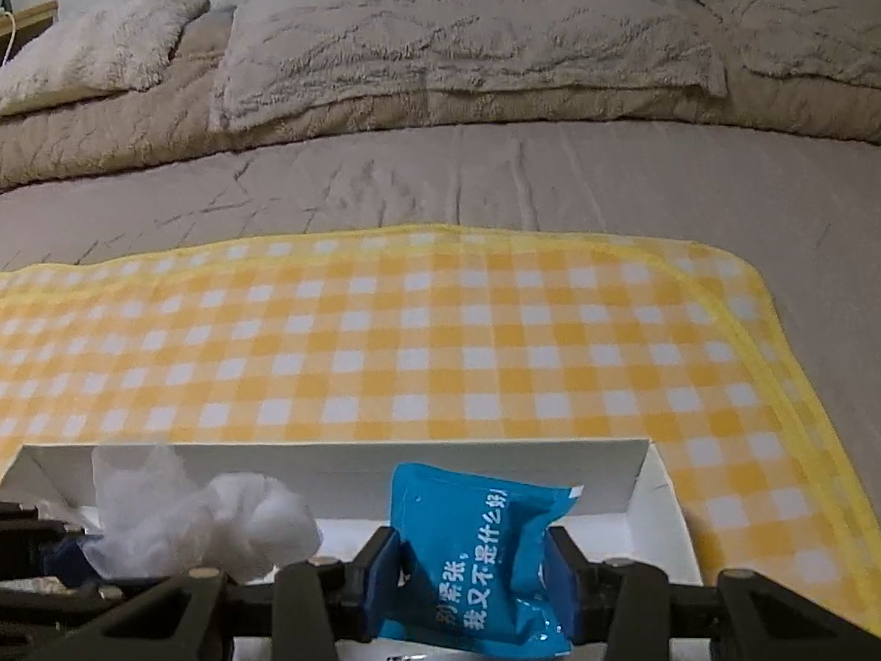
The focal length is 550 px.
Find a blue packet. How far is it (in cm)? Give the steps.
Pixel: (473, 535)
Opposite edges: (474, 652), (487, 477)
Span in pixels = √((487 − 474)² + (652 − 477)²) = 175 px
True span ≈ 4.4 cm
Distance = focal length × true span ÷ span in pixels = 550 × 4.4 ÷ 175 = 13.8 cm
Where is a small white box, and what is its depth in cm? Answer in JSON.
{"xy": [625, 511], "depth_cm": 24.8}
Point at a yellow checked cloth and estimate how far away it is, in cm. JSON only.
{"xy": [403, 332], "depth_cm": 34.7}
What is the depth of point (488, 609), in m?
0.127
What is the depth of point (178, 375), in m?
0.328
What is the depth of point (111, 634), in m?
0.063
